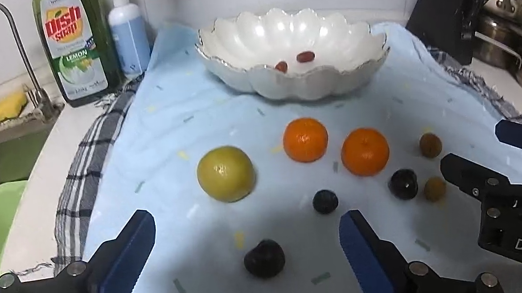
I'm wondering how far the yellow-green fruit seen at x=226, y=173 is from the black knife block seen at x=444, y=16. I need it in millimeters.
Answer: 544 mm
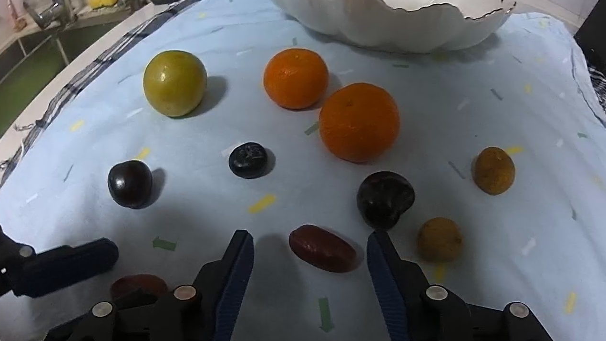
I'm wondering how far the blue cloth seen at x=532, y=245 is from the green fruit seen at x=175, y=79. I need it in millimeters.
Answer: 245 mm
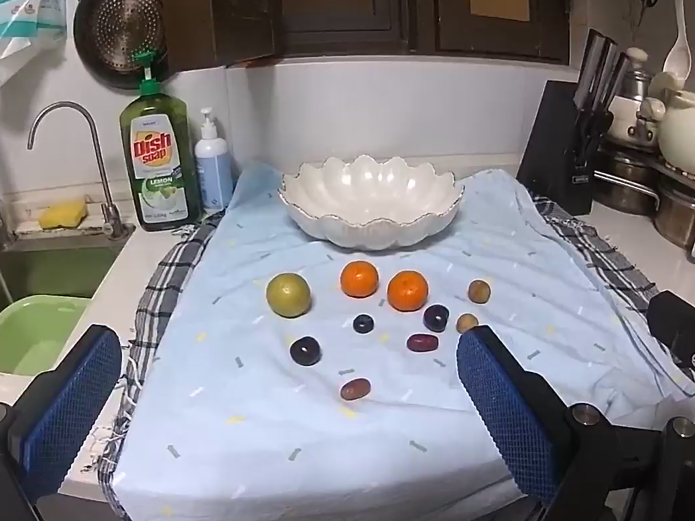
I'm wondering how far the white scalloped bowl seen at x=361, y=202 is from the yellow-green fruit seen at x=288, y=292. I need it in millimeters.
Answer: 319 mm
